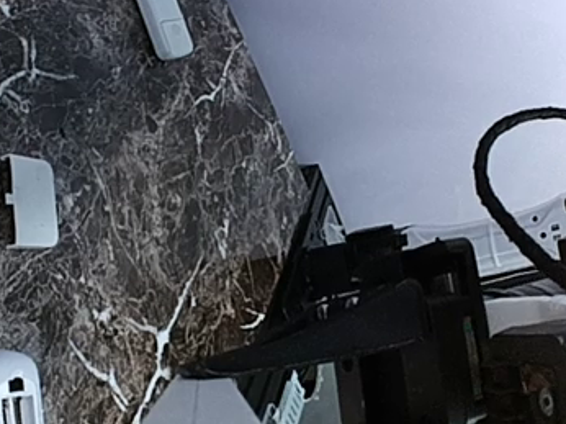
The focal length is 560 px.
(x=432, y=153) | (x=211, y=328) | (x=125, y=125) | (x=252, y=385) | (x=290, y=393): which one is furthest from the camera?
(x=432, y=153)

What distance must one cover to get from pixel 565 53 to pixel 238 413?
0.767m

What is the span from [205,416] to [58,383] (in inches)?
10.75

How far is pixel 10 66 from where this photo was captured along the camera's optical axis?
12.46 inches

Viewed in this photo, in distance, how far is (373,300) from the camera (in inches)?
7.07

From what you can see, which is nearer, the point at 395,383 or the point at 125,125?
the point at 395,383

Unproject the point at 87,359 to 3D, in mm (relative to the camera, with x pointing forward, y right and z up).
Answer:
(335, -122, -96)

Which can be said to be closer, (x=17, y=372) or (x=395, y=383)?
(x=395, y=383)

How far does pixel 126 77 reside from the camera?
0.438 meters

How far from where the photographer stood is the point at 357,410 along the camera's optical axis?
0.208m

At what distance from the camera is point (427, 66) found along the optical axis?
74.6cm

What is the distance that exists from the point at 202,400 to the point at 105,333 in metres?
0.297

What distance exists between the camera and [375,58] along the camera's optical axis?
75.5 centimetres

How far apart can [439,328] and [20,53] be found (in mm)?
302

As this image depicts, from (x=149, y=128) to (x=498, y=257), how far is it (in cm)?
37.9

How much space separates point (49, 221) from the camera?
12.48 inches

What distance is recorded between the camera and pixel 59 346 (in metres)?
0.316

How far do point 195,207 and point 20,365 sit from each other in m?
0.259

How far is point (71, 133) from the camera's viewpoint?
0.362m

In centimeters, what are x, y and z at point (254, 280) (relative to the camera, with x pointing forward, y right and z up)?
(58.0, -2.9, -7.1)

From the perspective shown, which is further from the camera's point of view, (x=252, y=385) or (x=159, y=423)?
(x=252, y=385)

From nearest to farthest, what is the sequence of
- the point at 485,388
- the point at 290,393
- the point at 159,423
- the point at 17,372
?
1. the point at 159,423
2. the point at 485,388
3. the point at 17,372
4. the point at 290,393

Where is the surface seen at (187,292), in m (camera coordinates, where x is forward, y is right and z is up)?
(0.461, -0.079, -0.067)
